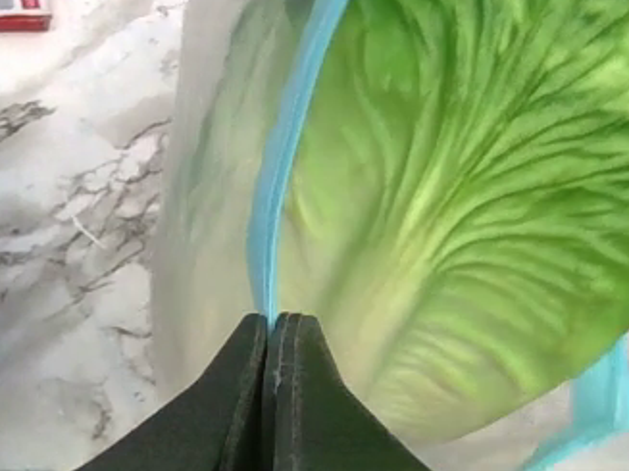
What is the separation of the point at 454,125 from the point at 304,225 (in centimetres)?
3.7

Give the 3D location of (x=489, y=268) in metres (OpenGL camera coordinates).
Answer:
(0.036, -0.007, -0.173)

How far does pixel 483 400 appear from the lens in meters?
0.170

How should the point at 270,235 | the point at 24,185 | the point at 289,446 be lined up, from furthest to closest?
the point at 24,185 > the point at 270,235 > the point at 289,446

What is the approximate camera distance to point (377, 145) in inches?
6.70

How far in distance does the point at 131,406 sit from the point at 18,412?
5.6cm

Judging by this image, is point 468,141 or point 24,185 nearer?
point 468,141

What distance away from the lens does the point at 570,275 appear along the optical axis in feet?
0.571

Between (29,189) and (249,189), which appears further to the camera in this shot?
(29,189)

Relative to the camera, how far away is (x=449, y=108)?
16.9 centimetres

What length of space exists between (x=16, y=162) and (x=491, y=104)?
1.159ft

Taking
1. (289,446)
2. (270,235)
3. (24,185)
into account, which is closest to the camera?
(289,446)

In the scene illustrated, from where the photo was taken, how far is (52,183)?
463 millimetres

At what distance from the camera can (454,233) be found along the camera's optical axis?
6.71 inches

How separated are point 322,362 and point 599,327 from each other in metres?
0.084

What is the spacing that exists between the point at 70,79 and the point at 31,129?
40 mm

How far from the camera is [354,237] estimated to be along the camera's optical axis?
0.552ft

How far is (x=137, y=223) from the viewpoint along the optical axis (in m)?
0.474

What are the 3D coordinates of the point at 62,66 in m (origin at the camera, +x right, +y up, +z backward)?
(-0.149, 0.100, -0.490)

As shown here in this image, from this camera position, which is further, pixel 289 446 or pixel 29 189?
pixel 29 189

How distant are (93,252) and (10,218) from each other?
1.86 inches

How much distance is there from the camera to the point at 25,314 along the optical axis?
433 mm

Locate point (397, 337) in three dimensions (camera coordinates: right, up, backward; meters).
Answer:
(0.017, -0.020, -0.168)
